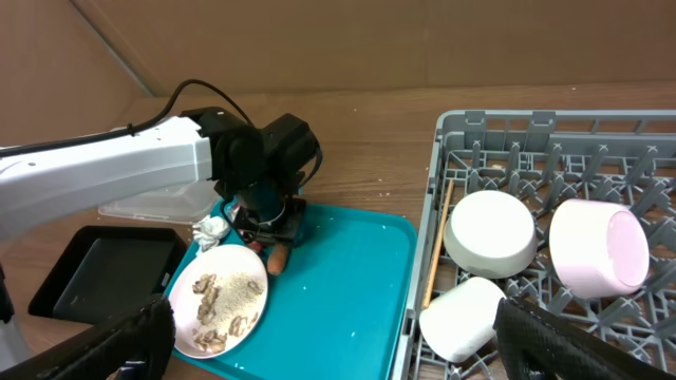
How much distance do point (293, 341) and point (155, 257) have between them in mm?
345

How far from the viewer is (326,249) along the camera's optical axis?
1.895 feet

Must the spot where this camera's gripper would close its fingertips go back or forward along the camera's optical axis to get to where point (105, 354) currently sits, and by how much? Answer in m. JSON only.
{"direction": "back", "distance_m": 0.027}

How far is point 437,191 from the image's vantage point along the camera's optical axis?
1.756 ft

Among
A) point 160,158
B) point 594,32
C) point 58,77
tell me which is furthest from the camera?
point 58,77

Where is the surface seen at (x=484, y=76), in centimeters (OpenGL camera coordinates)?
(30.2, 22.5, -68.7)

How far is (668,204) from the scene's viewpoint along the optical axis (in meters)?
0.452

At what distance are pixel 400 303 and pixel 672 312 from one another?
0.313 meters

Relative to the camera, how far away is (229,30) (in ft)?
2.545

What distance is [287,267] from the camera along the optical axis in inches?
22.79

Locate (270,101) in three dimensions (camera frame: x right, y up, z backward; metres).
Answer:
(-0.163, 0.220, -0.873)

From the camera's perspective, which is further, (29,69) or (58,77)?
(58,77)

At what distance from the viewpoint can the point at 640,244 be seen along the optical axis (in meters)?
0.380

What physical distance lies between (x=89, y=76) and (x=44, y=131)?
0.200 m

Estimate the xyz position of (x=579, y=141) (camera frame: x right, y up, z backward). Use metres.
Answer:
(0.368, 0.070, -0.510)

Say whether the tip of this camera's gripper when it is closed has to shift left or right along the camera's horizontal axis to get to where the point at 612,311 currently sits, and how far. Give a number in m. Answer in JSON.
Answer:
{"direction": "right", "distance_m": 0.311}

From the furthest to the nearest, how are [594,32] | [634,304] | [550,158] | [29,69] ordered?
[29,69] > [594,32] > [550,158] > [634,304]

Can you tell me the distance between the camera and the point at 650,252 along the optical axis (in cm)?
44.6

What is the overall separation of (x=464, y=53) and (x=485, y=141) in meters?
0.199

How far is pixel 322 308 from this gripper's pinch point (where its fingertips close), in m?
0.452

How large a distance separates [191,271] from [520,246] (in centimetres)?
52.6

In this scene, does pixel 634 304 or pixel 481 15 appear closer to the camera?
pixel 634 304

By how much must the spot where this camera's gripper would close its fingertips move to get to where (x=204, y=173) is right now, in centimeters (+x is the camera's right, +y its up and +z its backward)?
(-13.4, 5.0, -25.7)

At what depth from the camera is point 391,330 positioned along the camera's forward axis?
0.475 m

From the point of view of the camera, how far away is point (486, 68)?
670 mm

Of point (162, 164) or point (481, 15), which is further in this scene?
point (481, 15)

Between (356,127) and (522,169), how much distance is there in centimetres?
33.0
